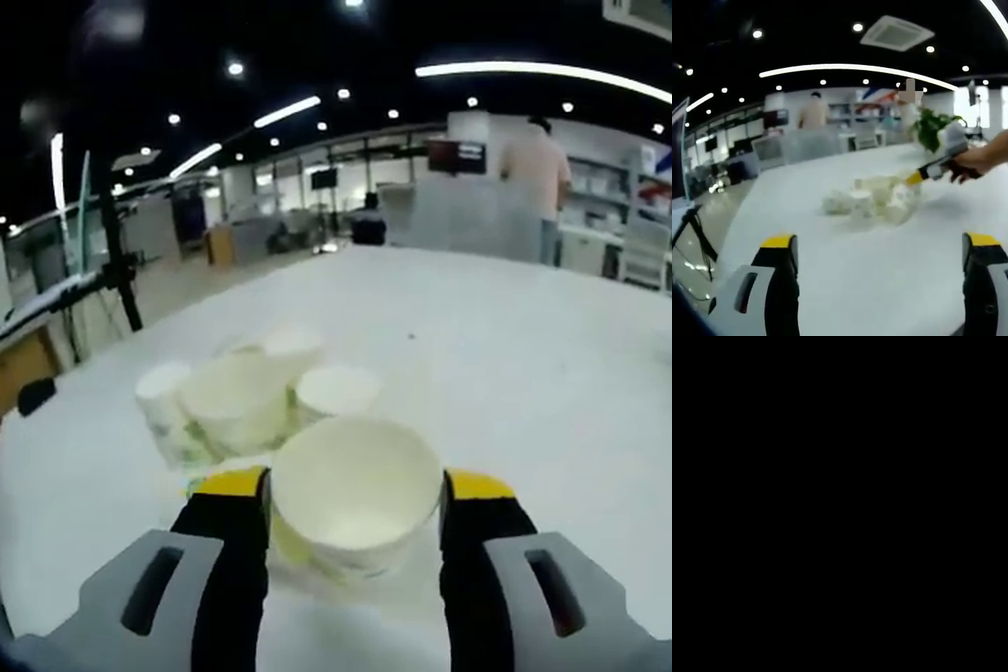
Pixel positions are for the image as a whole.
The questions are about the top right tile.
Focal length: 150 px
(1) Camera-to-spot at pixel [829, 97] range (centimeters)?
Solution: 493.5
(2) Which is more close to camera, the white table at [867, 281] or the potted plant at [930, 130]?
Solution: white table
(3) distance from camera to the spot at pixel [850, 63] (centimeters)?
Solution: 374.0
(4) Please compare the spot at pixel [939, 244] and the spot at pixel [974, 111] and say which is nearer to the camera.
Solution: spot at pixel [939, 244]
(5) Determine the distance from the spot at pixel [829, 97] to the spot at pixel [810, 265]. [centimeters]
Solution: 541.7
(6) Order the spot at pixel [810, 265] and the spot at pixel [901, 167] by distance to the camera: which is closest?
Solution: spot at pixel [810, 265]
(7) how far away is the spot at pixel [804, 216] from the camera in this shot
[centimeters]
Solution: 41.2
